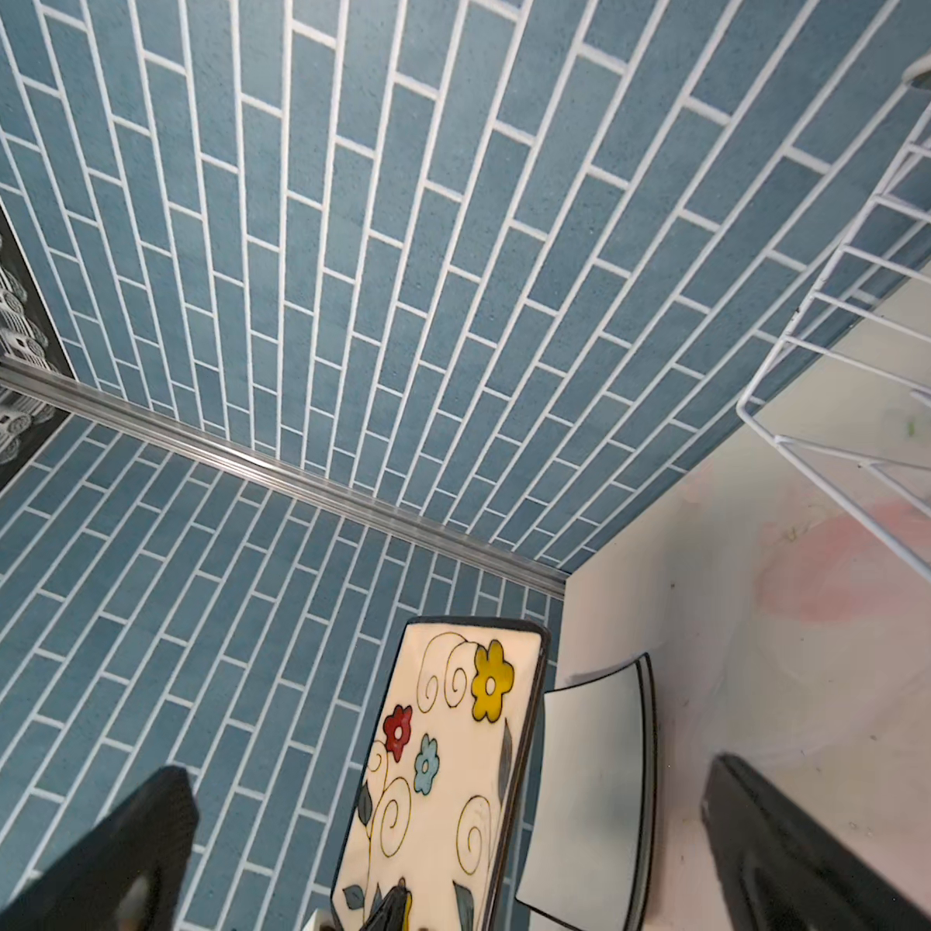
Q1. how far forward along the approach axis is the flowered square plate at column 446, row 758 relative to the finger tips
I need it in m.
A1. about 0.160 meters

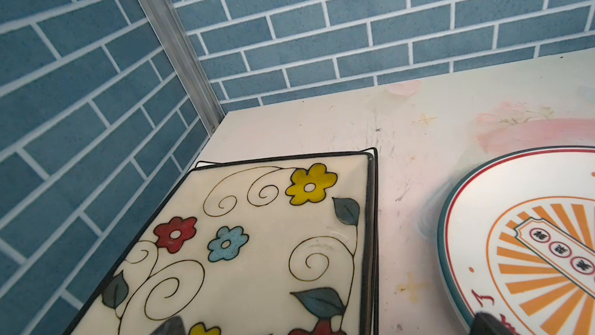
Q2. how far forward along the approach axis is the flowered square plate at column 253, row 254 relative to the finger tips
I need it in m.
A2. about 0.117 meters

